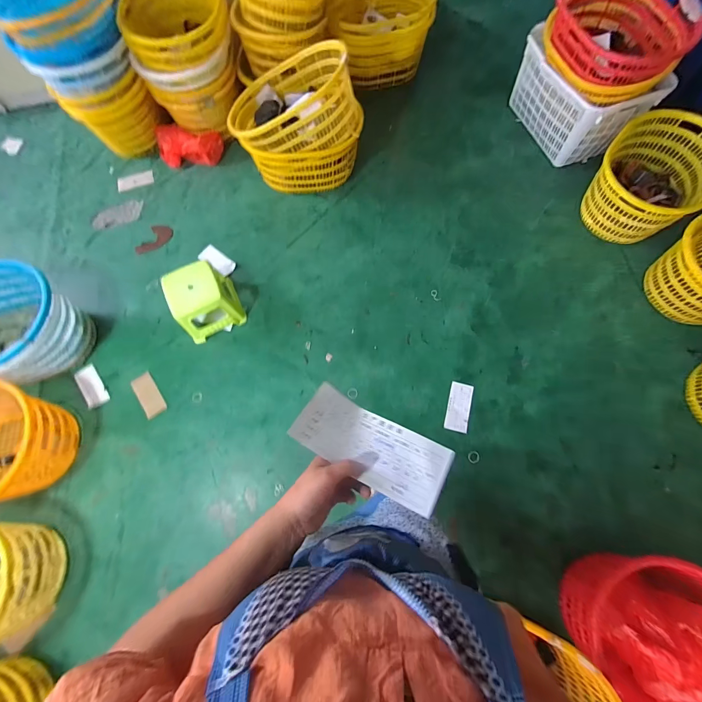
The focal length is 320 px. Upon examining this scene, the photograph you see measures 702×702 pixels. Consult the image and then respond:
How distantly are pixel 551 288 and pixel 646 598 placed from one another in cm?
117.2

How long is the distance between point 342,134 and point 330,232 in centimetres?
44.1

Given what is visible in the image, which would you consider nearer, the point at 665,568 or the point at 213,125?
the point at 665,568

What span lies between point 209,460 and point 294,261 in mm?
1016

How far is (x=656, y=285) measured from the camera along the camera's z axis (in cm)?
146.0

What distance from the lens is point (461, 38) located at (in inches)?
82.09

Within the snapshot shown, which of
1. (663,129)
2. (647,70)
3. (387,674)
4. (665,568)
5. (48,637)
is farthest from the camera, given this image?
(663,129)

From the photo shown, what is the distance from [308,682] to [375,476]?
8.90 inches

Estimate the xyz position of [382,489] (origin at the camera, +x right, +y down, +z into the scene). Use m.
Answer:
(0.041, 0.177, 0.411)

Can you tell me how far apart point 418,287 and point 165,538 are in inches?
60.31

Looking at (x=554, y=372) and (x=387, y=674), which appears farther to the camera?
(x=554, y=372)

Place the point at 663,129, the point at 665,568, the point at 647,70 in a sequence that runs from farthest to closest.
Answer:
the point at 663,129 → the point at 647,70 → the point at 665,568

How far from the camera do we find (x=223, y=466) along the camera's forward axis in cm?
137.2

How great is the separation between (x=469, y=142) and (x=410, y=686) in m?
2.242

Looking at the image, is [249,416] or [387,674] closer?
[387,674]

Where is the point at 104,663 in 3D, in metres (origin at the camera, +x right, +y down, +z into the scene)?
(-0.215, 0.272, 0.280)

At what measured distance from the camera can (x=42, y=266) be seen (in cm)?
166.0

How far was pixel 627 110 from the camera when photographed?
5.011 feet

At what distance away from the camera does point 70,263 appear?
1.683m

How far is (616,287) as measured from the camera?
158.0 cm

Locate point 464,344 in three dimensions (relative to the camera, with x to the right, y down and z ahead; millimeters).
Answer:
(516, -30, 1459)

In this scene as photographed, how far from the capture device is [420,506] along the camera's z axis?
1.275ft

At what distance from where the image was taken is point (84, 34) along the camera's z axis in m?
1.414
